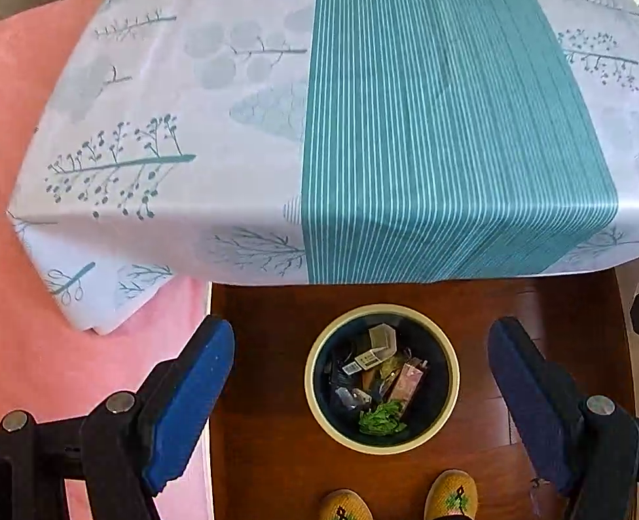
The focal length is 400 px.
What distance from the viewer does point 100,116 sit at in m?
0.274

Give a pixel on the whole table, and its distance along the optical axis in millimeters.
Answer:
(396, 69), 276 millimeters

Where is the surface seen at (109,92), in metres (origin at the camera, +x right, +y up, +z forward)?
(-0.178, 0.132, 0.282)

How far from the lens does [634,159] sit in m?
0.247

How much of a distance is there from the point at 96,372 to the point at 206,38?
33.2 centimetres

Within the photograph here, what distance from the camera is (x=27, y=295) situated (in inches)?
14.47

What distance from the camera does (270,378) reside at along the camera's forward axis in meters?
0.849

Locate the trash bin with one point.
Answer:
[383, 442]

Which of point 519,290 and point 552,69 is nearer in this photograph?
point 552,69

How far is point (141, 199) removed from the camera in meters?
0.249

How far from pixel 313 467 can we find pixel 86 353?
1.953 ft

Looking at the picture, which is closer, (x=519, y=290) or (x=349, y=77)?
(x=349, y=77)

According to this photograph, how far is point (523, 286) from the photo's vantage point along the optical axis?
0.889 meters

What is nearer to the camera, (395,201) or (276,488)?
(395,201)

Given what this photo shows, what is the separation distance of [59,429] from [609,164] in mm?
349

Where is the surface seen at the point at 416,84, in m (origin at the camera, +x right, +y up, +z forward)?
(0.071, 0.129, 0.271)

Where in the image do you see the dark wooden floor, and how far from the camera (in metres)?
[266, 463], 0.791 metres

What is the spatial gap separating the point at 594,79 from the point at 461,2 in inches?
5.72

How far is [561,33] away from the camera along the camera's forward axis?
0.292m

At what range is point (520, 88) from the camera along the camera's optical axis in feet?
0.885
